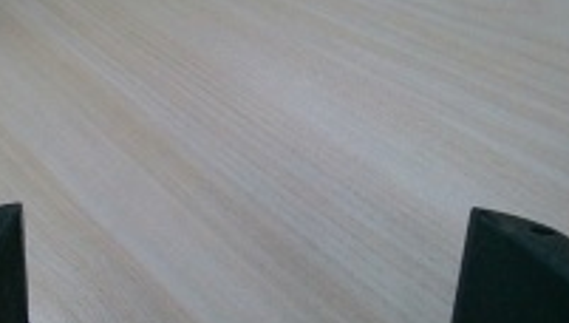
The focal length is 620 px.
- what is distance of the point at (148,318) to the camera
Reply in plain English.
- The point at (148,318) has a depth from the camera of 5.4 inches.
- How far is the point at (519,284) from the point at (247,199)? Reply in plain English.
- Measured point to point, the point at (519,284) and the point at (247,199) are 3.1 inches apart.
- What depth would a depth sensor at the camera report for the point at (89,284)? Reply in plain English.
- By my estimate, the point at (89,284) is 5.6 inches from the camera.
